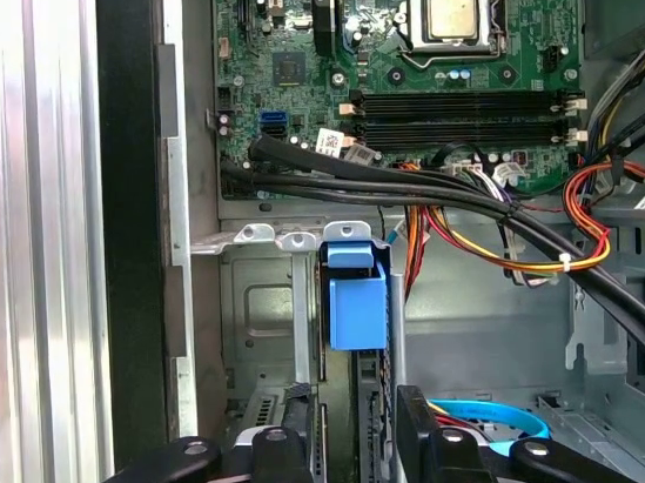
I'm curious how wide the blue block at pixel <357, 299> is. I'd put it at 2.1 centimetres.
